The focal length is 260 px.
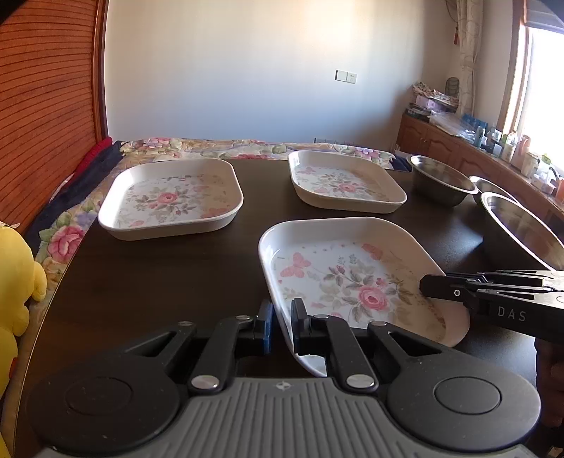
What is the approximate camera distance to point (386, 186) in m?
0.333

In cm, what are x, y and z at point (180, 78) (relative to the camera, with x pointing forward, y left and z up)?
(148.9, 74.6, 119.4)

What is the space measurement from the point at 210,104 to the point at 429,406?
2.014 meters

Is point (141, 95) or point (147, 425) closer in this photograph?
point (147, 425)

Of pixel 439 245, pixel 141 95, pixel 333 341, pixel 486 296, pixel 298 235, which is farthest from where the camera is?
pixel 141 95

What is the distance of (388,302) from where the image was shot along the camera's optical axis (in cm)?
17.9

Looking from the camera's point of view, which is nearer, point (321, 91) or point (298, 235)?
point (298, 235)

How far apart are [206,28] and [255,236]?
1902 mm

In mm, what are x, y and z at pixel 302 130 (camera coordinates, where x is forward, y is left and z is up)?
(1890, -136, 887)

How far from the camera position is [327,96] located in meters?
1.743

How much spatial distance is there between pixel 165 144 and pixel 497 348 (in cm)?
131.2

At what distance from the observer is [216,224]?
22.4 cm

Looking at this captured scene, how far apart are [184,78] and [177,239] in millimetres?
1856

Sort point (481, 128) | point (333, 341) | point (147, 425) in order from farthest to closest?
point (481, 128)
point (333, 341)
point (147, 425)

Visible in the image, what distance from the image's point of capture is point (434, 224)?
0.955 ft

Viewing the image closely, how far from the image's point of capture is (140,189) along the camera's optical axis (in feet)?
0.884

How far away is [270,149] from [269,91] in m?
0.834

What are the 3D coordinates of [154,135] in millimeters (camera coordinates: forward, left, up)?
(1711, 1001, 845)

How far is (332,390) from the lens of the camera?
0.056 m

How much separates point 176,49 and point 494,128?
7.445ft

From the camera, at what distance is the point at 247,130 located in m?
1.830

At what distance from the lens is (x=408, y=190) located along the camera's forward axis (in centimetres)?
36.0

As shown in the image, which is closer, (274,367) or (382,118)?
(274,367)
